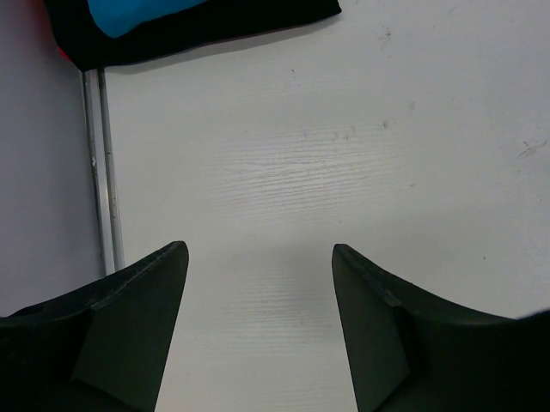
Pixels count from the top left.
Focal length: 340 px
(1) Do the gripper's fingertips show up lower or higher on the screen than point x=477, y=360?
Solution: higher
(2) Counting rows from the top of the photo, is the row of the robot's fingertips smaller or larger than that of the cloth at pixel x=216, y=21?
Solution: larger
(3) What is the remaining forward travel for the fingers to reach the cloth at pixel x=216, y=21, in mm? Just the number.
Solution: 239
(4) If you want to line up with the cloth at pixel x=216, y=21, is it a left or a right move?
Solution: left
